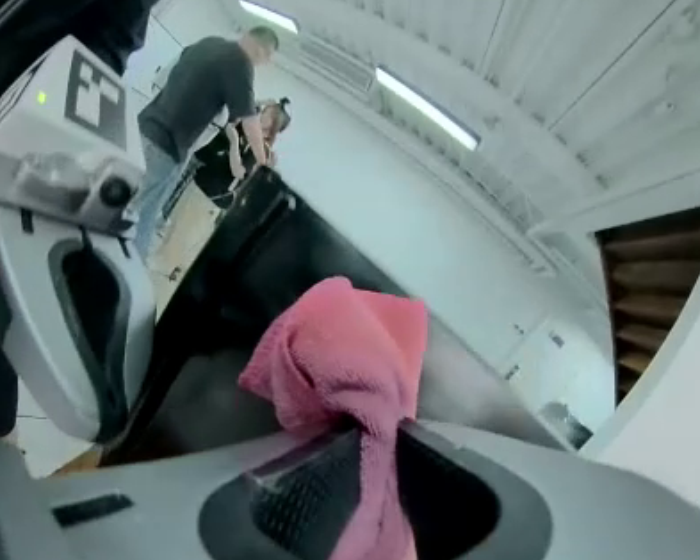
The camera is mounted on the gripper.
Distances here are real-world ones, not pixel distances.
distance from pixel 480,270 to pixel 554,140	1.97 metres
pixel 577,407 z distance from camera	2.99 metres
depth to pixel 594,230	1.87 metres
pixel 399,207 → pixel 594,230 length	2.35 metres
